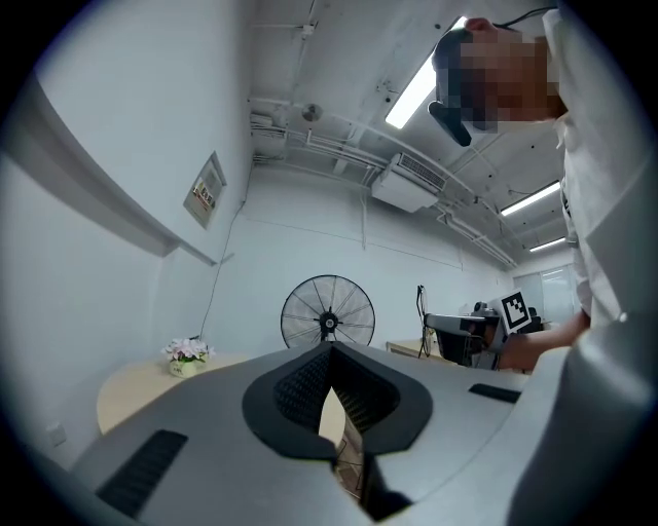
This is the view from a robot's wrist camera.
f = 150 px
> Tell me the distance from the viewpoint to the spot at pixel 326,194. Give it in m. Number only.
2.31
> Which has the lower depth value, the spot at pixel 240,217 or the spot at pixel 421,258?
spot at pixel 240,217
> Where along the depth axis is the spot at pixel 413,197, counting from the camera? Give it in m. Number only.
2.23
